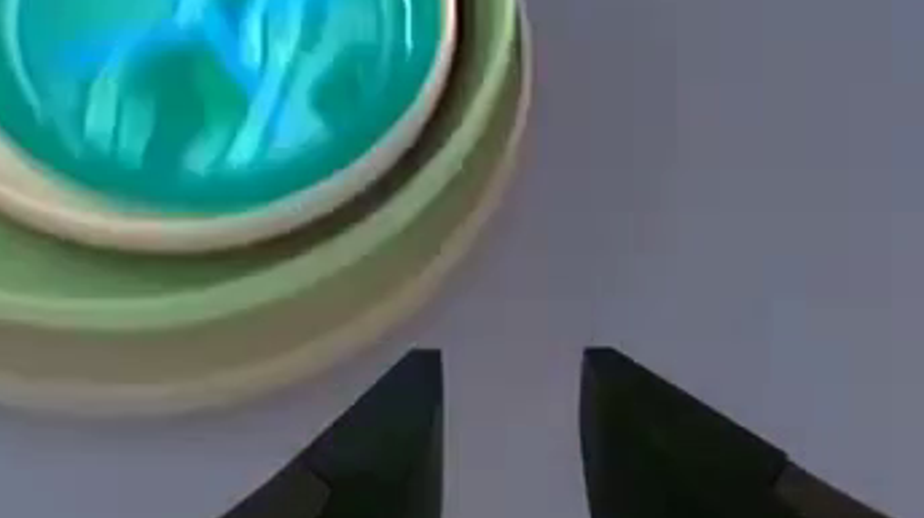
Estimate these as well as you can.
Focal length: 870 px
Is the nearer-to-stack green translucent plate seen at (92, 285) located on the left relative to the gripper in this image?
Yes

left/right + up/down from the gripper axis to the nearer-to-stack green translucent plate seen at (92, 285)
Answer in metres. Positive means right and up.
(-0.106, -0.044)

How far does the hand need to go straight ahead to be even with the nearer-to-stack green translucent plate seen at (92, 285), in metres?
0.131

